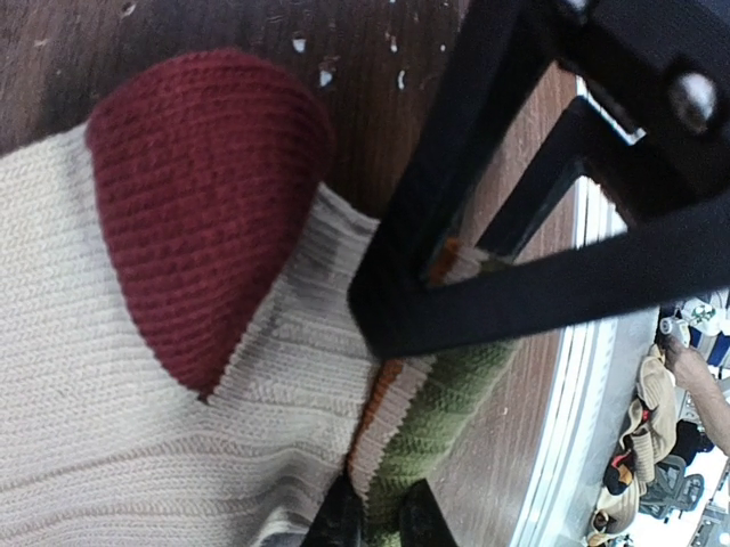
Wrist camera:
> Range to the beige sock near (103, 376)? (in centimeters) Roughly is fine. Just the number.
5
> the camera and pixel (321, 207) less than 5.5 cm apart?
No
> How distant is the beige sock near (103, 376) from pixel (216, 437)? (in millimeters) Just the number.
25
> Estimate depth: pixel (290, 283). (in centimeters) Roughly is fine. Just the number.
7
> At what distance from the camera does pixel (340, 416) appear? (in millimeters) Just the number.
79
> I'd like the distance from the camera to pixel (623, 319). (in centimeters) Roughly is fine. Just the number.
30
